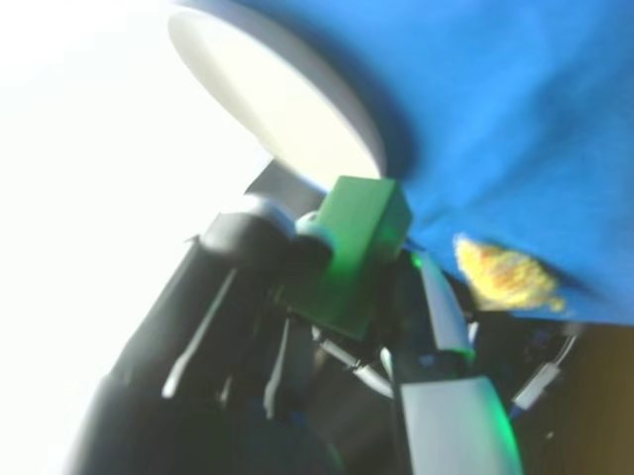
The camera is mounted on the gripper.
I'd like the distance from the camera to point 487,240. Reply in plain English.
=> Looking through the camera, point 487,240 is about 205 mm away.
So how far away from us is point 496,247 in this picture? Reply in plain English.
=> Point 496,247 lies at roughly 206 mm from the camera.
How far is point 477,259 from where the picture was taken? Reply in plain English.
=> In this image, the depth of point 477,259 is roughly 210 mm.
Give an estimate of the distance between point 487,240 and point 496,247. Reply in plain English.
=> In the real scene, point 487,240 and point 496,247 are separated by 7 mm, point to point.
